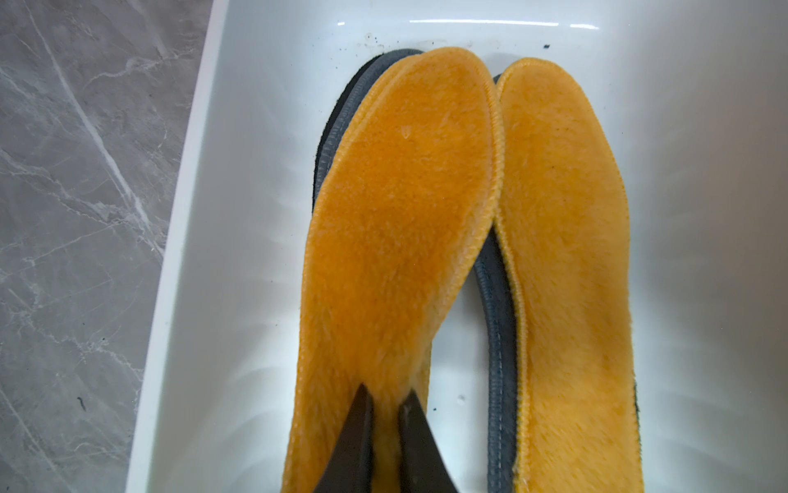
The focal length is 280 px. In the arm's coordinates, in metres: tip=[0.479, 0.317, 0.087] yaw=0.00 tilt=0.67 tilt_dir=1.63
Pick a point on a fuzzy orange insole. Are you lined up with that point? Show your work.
Fuzzy orange insole: pixel (411, 187)
Going straight down, the gripper lands at: (387, 399)
Error right in the image ≈ 0.009 m
Error up in the image ≈ 0.073 m
Image right, in the arm's axes = (cos(yaw), sin(yaw)) = (cos(0.00), sin(0.00)) = (1.000, 0.000)
Image up, in the arm's axes = (-sin(yaw), cos(yaw)) = (0.000, 1.000)
Move = error right * image right + error up * image up = 0.009 * (1.000, 0.000) + 0.073 * (0.000, 1.000) = (0.009, 0.073) m
Goal = tip + move = (0.479, 0.317) + (0.009, 0.073) = (0.488, 0.390) m
Length of the move = sqrt(0.009^2 + 0.073^2) = 0.074 m
Lined up (within 0.02 m)? 0.074 >= 0.02, so no
